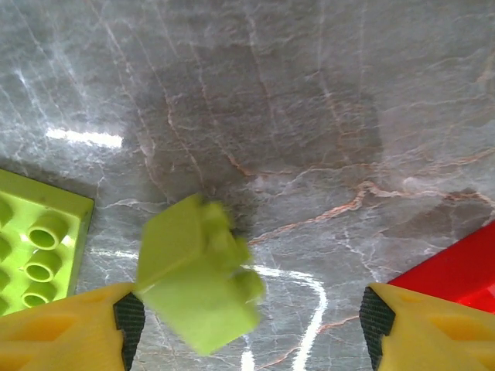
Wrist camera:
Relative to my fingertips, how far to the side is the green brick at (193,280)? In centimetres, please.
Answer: left by 1.5
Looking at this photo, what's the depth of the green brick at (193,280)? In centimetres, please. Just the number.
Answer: 7.6
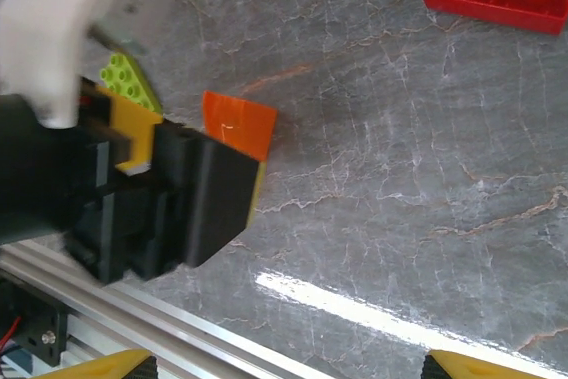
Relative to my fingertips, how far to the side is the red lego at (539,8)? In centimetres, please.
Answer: right by 10.8
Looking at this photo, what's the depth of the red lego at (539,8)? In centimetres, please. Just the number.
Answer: 16.6
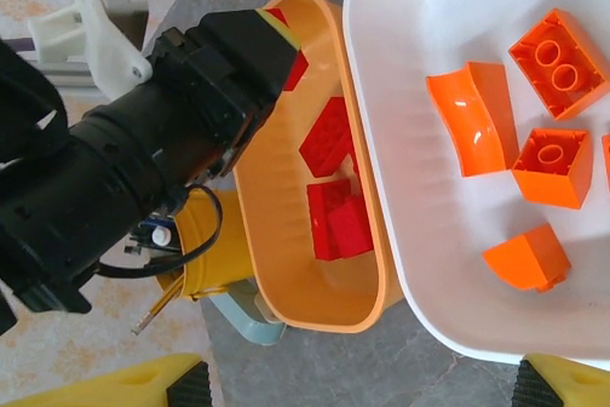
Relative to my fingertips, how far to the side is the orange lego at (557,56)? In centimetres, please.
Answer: right by 10.3
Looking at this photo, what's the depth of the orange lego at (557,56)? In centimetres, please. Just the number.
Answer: 24.5
